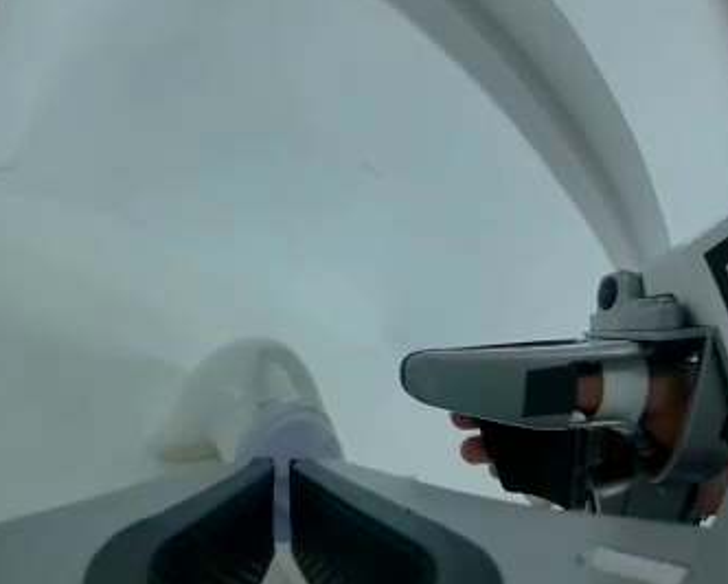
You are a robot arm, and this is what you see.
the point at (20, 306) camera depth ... 6.2in
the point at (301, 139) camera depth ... 21.0in
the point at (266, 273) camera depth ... 23.3in
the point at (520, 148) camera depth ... 29.3in
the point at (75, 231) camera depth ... 11.9in
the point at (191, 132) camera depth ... 17.7in
